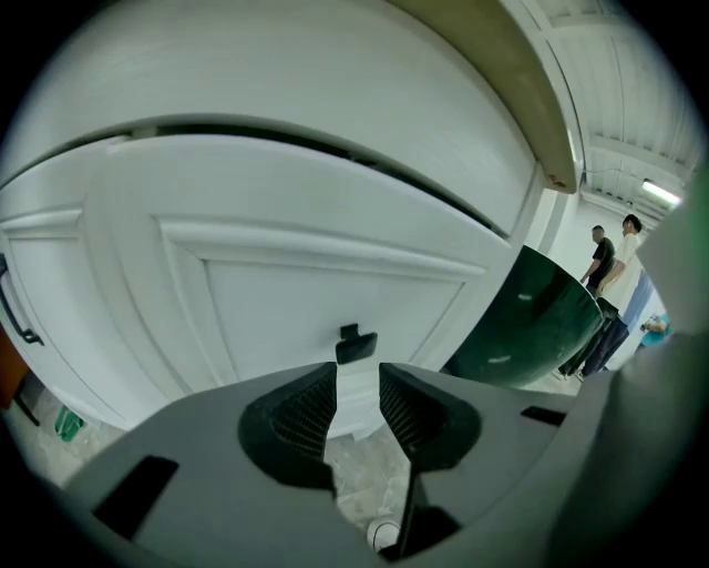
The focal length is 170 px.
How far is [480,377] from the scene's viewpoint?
2.033 feet
